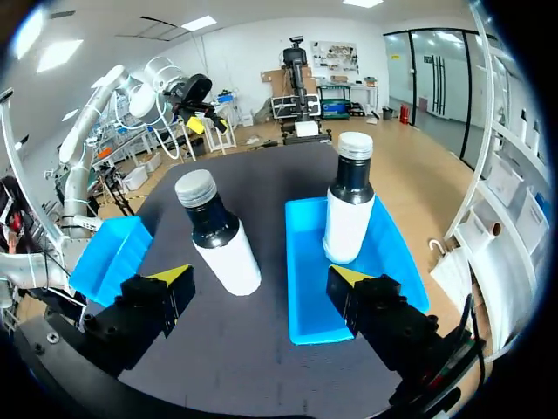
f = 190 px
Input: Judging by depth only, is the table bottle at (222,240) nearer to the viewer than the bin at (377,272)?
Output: yep
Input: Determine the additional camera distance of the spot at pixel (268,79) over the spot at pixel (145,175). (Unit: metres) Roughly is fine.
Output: The spot at pixel (268,79) is farther from the camera than the spot at pixel (145,175) by 0.7 metres.
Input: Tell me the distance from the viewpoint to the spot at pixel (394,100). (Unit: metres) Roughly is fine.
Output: The camera sees the spot at pixel (394,100) at a depth of 3.1 metres.
